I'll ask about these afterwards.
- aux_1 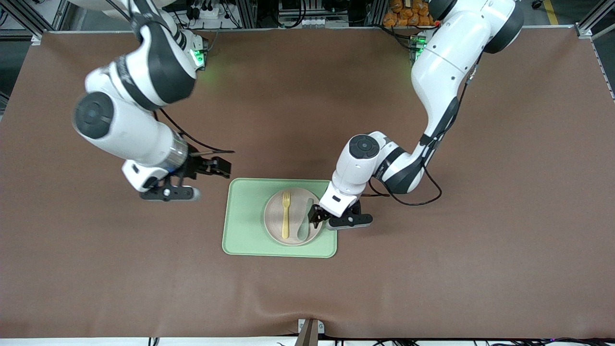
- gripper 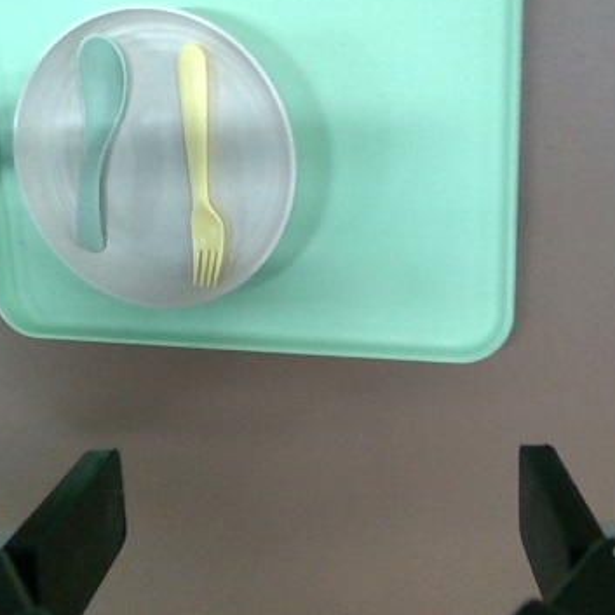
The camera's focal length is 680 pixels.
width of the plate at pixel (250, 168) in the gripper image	7.8 inches
